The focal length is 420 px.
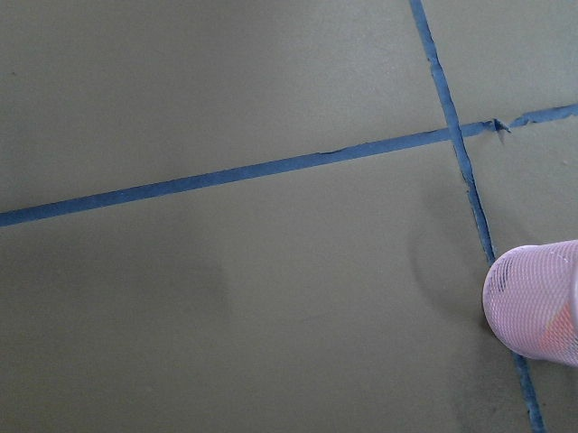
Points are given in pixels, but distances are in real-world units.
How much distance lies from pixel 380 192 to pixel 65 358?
9.92 inches

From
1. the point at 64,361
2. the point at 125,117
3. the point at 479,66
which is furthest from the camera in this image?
the point at 479,66

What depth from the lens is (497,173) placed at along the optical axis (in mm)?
326

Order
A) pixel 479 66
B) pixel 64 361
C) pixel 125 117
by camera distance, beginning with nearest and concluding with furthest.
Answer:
pixel 64 361
pixel 125 117
pixel 479 66

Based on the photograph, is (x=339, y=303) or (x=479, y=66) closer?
(x=339, y=303)

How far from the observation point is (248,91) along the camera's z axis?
326mm

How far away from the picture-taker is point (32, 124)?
311 millimetres

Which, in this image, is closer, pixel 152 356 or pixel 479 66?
pixel 152 356

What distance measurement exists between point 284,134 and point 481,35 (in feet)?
0.613

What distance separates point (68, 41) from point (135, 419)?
28.4 cm

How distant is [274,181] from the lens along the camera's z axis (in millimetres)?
315

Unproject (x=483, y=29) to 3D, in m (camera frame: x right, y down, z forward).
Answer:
(0.161, -0.158, 0.348)

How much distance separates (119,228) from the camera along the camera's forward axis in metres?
0.302

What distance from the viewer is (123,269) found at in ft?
0.977

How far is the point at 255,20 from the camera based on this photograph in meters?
0.337

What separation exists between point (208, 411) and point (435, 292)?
0.593 feet

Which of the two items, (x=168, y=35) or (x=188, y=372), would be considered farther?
(x=168, y=35)

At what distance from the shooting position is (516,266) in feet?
0.943

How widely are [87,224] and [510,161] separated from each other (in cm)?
32.3

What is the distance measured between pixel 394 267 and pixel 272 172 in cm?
11.4

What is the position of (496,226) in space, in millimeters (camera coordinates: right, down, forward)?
(157, 6, 319)

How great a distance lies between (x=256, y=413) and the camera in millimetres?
286

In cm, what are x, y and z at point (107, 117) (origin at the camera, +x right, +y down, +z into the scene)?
(-13.7, -7.6, 31.6)
